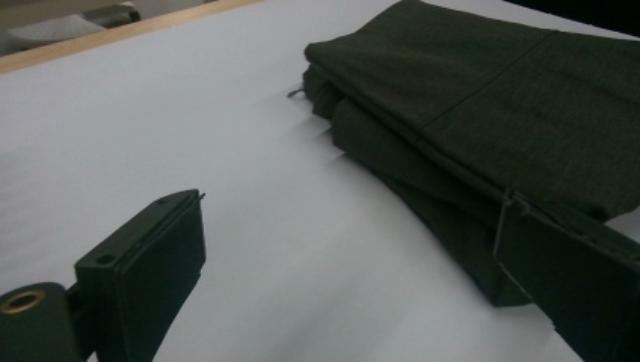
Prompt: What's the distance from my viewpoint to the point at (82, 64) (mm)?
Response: Roughly 330 millimeters.

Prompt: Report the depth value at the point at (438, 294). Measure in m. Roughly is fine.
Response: The depth is 0.17 meters.

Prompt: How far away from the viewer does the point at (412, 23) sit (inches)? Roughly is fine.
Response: Somewhere near 10 inches.

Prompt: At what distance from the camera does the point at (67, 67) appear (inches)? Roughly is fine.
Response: Around 13 inches.

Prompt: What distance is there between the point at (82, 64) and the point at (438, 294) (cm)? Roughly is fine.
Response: roughly 39 centimeters

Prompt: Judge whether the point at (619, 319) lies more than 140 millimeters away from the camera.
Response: no

